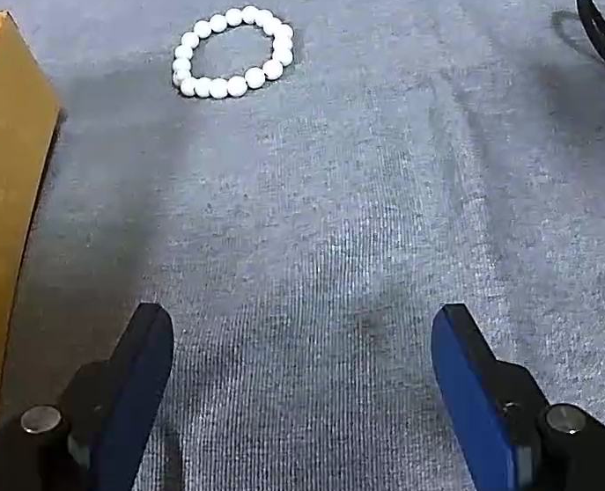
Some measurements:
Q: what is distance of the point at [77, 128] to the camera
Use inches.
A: 9.7 inches, roughly.
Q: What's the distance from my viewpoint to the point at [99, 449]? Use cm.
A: 7.7 centimetres, roughly.
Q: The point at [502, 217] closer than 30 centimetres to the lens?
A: yes
